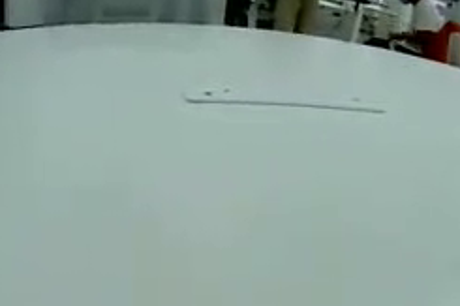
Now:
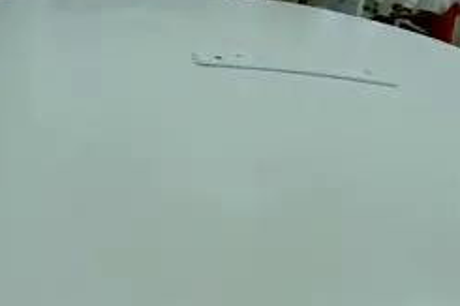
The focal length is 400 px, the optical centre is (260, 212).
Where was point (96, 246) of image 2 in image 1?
[90, 285]
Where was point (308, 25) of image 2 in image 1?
[302, 54]
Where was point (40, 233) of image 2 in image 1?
[36, 272]
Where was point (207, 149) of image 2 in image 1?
[199, 185]
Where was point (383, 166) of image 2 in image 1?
[376, 192]
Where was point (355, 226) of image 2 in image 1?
[347, 255]
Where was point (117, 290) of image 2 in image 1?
out of view
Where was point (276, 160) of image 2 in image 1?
[268, 193]
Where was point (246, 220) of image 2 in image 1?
[237, 255]
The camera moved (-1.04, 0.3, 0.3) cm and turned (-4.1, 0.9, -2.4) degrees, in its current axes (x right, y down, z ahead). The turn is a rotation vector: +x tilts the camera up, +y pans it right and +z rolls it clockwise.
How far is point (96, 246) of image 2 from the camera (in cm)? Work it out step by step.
Same point in image 1: (90, 285)
Lens distortion: too large to triangulate
Depth by eye: about 20.3 cm
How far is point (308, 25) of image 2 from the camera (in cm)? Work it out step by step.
Same point in image 1: (302, 54)
Lens distortion: too large to triangulate
Depth by eye: about 71.9 cm
